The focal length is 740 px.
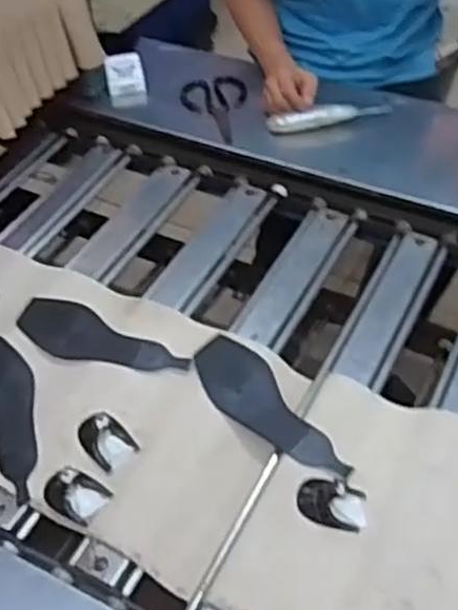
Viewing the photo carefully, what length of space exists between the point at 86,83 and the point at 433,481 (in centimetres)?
89.2

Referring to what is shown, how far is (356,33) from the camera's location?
1257mm

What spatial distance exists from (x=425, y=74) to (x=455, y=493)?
0.841 m

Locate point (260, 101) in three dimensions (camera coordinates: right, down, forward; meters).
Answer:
(0.053, -0.341, 1.229)

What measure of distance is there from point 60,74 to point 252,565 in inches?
31.61

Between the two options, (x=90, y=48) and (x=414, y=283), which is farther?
(x=90, y=48)

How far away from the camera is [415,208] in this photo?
3.570ft

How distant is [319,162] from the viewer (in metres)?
1.147

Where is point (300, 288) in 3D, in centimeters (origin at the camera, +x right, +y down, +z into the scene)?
(9.6, -2.3, 99.0)

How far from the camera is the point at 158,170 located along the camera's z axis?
1190 mm

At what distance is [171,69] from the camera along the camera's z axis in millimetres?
1295

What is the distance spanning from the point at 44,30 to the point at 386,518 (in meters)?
0.839

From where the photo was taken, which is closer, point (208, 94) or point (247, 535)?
point (247, 535)

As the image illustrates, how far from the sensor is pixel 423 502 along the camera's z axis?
77.4cm

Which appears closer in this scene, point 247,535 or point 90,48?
point 247,535

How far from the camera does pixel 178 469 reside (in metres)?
0.830

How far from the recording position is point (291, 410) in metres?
0.859

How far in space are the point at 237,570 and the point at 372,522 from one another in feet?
0.474

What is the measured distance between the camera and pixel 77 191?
3.840ft

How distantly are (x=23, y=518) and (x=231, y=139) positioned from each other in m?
0.672

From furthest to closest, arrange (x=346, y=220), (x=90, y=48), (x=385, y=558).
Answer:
1. (x=90, y=48)
2. (x=346, y=220)
3. (x=385, y=558)

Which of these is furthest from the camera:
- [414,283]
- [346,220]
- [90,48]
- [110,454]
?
[90,48]

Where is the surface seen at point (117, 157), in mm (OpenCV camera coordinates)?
(-184, -244, 1221)
